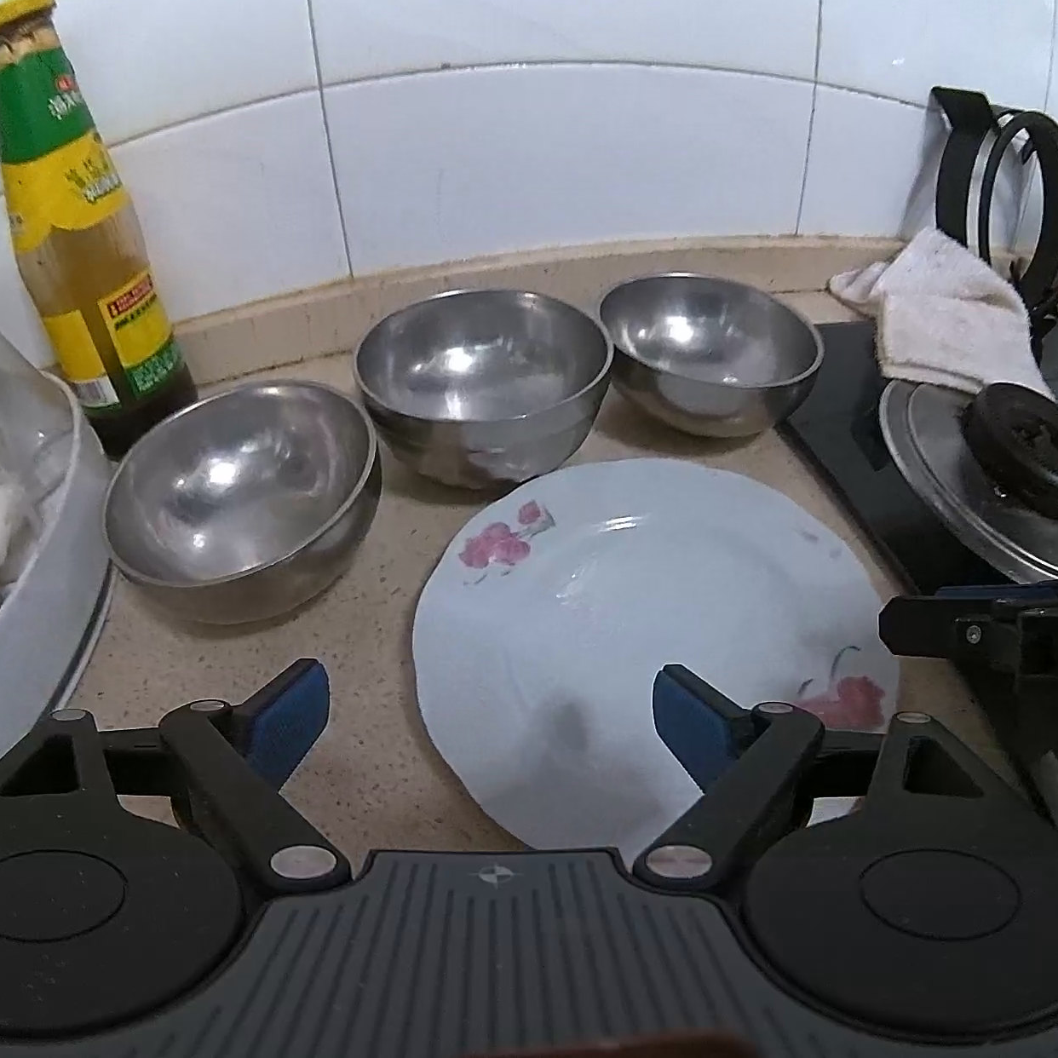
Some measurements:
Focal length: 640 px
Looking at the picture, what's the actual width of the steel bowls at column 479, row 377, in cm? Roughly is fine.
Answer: 10 centimetres.
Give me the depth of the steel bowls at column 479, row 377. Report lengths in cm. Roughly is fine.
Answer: 29 centimetres.
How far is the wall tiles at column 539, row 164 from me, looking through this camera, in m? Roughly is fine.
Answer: 0.34 metres.
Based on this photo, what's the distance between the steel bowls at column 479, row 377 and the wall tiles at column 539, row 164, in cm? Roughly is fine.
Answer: 16 centimetres.
